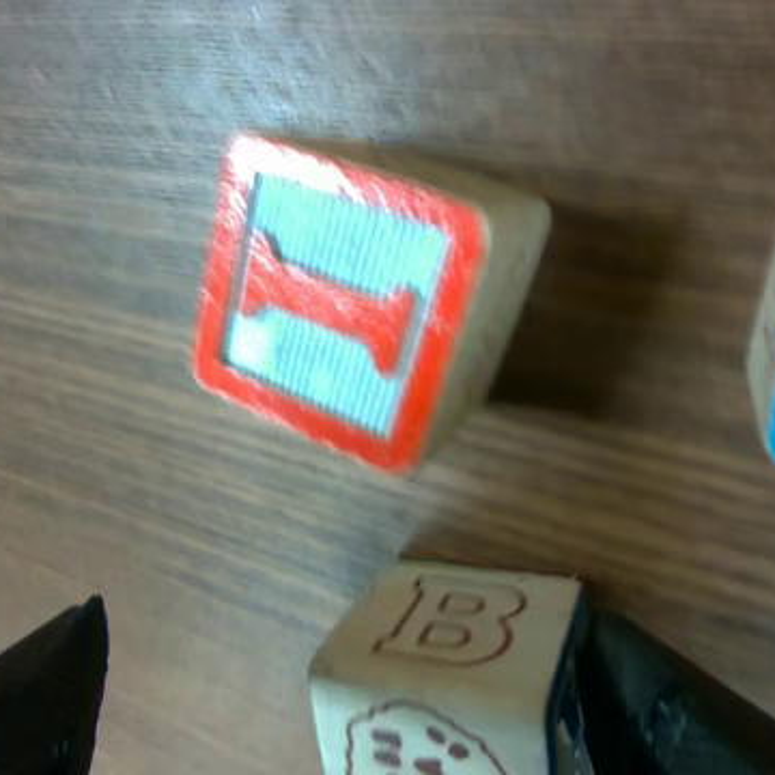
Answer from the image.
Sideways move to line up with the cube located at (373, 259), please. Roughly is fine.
Right by 3 millimetres.
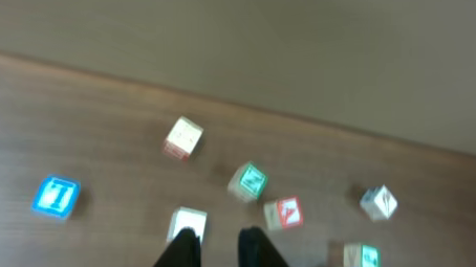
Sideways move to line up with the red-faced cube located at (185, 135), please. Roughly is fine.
Left by 44 millimetres.
